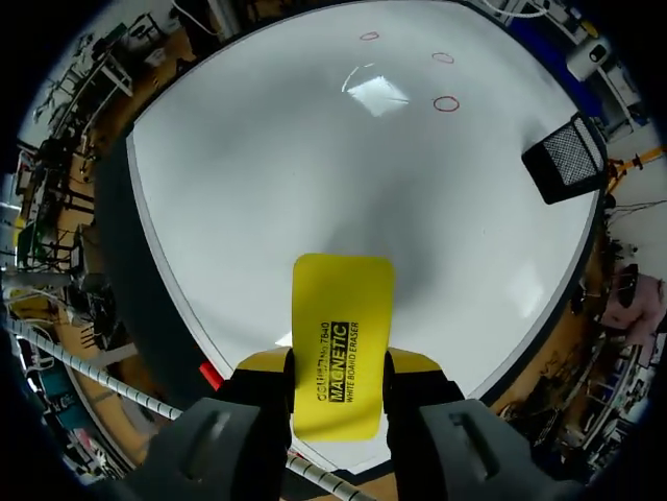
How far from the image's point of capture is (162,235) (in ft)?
0.580

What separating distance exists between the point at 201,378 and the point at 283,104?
29.1cm

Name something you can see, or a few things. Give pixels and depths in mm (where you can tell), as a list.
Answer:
- mesh holder (568, 156)
- eraser (342, 334): 91 mm

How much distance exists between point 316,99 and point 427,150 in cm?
12.3

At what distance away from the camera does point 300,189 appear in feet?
0.580

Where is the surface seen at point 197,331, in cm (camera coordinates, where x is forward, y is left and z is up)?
(16.9, 13.4, -7.2)

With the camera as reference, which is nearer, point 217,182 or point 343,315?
point 343,315

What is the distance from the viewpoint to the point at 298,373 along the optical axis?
0.089m

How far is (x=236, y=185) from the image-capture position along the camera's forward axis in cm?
17.8

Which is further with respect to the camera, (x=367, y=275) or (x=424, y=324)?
(x=424, y=324)

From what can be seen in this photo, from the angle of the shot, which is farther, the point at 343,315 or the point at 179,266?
the point at 179,266

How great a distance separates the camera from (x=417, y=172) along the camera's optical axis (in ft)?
0.579

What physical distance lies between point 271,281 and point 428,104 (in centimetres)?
23.8

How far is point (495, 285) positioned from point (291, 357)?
0.189 m

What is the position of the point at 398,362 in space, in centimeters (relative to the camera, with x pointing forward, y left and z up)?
(8.4, -2.6, -4.6)

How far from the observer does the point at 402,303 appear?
170 millimetres

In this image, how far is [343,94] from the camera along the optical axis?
0.600 ft

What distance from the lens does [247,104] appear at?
0.605ft
